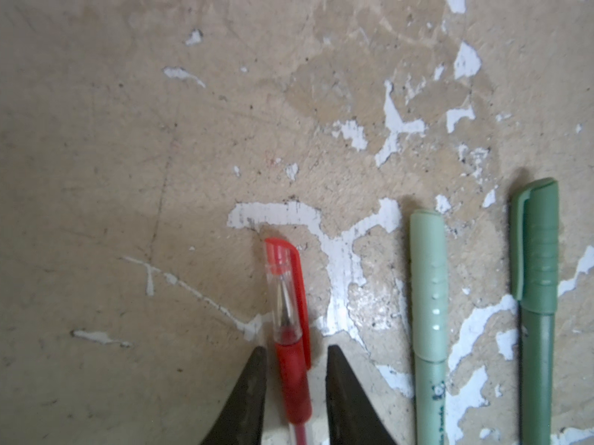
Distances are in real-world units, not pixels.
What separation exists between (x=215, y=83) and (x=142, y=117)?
0.027 meters

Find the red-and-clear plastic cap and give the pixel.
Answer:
(286,270)

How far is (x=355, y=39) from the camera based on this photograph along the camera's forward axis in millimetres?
98

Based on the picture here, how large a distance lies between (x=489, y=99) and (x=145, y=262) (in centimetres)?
15.8

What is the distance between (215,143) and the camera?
0.292 ft

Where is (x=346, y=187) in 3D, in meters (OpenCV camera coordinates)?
(0.020, -0.013, 0.101)

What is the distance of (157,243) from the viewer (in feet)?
0.286

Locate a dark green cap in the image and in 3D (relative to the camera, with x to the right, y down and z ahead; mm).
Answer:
(536,246), at (109, 10, 113)

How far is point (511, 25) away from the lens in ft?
0.375

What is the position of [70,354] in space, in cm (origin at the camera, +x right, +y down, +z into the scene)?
(-7.6, 4.1, 8.3)

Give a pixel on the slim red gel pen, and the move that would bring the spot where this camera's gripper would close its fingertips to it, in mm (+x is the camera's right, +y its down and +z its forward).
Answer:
[293, 389], offset (-1, 7, -2)

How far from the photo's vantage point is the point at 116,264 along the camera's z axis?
0.085 m

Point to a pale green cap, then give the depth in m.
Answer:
(428, 285), 0.100 m

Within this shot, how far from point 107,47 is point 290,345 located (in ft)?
0.366

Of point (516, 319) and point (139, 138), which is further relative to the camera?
point (516, 319)

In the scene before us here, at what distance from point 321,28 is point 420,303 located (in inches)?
4.28

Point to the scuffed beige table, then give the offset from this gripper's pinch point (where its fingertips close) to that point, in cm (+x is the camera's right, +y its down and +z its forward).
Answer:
[57, 154], offset (-7.5, -7.0, -1.6)

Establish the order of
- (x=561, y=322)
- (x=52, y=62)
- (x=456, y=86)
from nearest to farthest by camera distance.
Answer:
1. (x=52, y=62)
2. (x=456, y=86)
3. (x=561, y=322)

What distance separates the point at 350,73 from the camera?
98mm

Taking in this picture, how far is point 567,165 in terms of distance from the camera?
128mm

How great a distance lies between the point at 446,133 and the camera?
4.34 inches

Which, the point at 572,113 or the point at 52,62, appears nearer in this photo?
the point at 52,62
